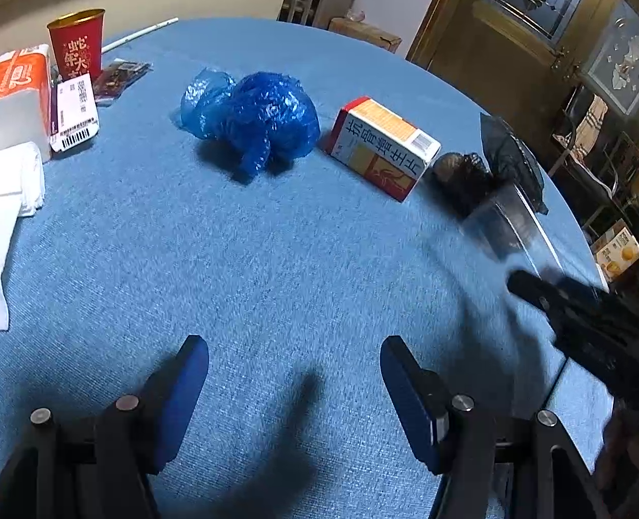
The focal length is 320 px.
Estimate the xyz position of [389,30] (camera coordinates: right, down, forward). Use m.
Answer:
(0.598, -1.781, 1.945)

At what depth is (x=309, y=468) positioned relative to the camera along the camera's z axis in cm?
12.4

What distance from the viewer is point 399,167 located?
0.766 ft

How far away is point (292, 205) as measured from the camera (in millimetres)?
213

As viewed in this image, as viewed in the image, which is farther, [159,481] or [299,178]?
[299,178]

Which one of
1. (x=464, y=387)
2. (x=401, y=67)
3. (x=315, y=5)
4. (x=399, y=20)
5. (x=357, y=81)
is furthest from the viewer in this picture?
(x=399, y=20)

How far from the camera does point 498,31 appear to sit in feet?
5.29

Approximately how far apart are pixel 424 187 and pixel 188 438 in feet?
0.88

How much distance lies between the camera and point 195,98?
218mm

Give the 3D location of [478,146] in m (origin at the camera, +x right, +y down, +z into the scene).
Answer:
(0.234, -0.163, 0.395)

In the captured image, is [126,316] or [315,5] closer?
[126,316]

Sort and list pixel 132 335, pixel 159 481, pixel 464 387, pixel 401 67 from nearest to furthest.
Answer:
pixel 159 481, pixel 132 335, pixel 464 387, pixel 401 67

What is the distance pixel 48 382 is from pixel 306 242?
6.79 inches

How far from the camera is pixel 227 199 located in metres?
0.20

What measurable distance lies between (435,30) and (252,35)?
2202mm

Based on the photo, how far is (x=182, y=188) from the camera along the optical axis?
194 millimetres

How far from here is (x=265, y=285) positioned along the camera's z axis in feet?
0.57

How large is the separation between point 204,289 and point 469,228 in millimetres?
215

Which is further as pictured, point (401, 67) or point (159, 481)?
point (401, 67)

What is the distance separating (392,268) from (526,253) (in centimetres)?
11.6

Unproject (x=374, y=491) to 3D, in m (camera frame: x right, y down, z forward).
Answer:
(0.030, 0.116, 0.125)

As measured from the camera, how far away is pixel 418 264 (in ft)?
0.72

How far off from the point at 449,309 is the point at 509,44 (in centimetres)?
260.1
